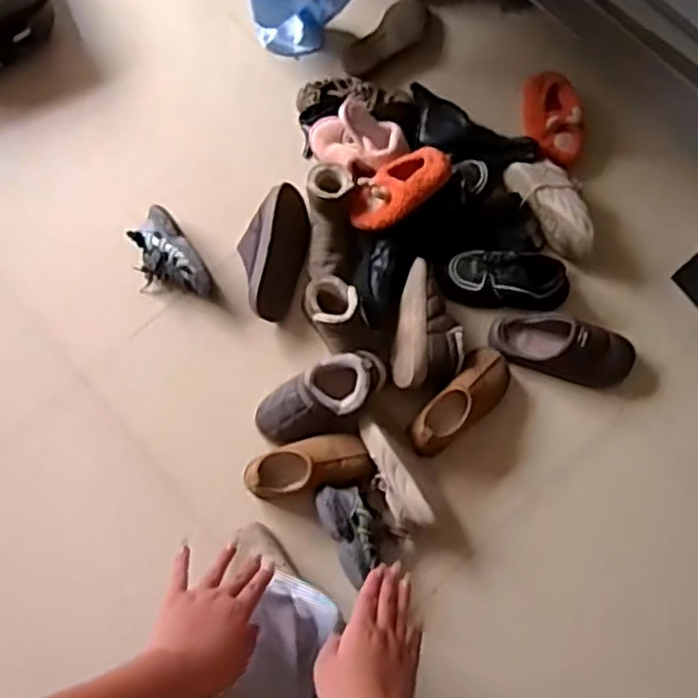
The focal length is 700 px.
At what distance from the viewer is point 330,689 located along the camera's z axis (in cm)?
54.8

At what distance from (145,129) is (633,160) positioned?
46.04 inches

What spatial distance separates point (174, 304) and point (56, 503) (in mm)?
525

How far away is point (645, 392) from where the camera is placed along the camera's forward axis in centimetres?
148.1

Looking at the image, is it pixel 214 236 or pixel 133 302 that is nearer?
pixel 133 302

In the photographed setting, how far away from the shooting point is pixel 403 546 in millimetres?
1355

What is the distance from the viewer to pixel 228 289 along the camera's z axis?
146.6cm

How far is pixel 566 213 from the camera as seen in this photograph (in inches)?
57.38

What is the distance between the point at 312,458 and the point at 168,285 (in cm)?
50.5

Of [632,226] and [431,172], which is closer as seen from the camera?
[431,172]

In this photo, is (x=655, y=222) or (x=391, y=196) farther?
(x=655, y=222)

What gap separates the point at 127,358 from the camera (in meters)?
1.502

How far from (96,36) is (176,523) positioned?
1.213 meters

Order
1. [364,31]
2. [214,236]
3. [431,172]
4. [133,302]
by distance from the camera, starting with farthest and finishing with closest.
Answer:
[214,236], [364,31], [133,302], [431,172]

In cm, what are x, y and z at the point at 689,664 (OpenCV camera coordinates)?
(85.6, 79.2, 175.2)

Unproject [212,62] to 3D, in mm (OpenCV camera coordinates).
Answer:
(-353, -744, 1808)

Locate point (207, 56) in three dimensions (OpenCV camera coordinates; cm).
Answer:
(-37.0, -76.3, 182.0)

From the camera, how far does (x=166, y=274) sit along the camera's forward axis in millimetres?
1491

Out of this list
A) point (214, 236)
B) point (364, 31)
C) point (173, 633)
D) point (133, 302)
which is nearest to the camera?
point (173, 633)

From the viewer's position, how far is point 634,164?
1635 mm

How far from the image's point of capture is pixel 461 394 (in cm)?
135.1

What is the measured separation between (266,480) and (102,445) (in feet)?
1.477

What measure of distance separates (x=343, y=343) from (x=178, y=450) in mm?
443
